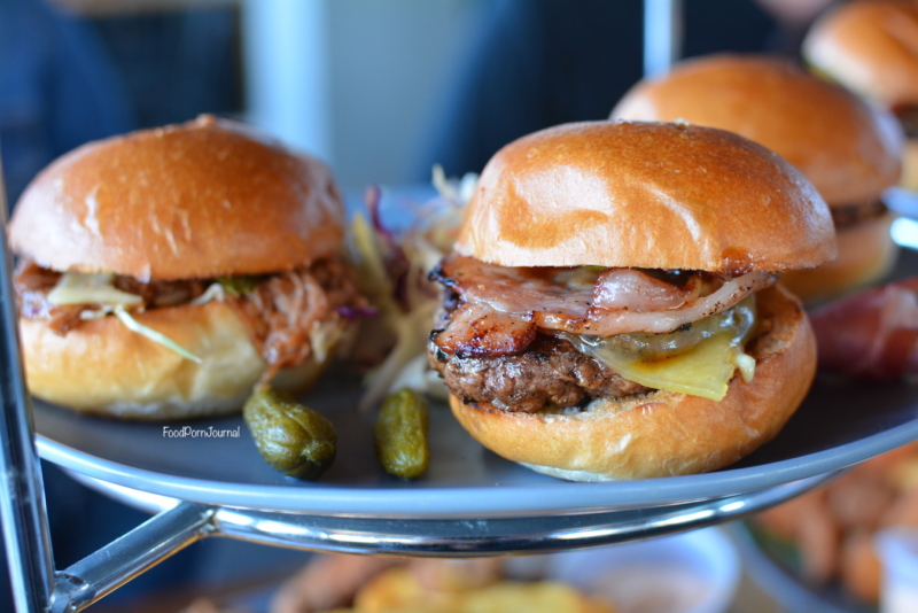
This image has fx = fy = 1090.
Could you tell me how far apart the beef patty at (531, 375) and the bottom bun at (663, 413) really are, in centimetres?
~2.8 centimetres
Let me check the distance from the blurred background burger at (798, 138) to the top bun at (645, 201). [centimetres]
Roughly 10.8 centimetres.
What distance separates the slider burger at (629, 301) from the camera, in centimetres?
21.4 centimetres from the camera.
